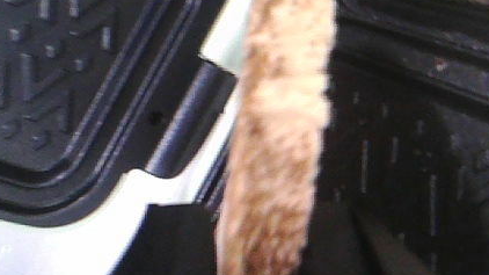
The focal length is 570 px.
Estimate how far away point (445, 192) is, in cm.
14.8
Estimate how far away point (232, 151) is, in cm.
9.9
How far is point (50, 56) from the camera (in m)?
0.208
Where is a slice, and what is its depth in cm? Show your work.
Pixel: (276, 117)
Edges: (240, 100), (329, 111)
Apparent span = √((329 - 240)² + (111 - 100)²) = 90 px
Actual span ≈ 1.6 cm
Depth = focal length · actual span / apparent span = 570 · 1.6 / 90 = 10.1 cm
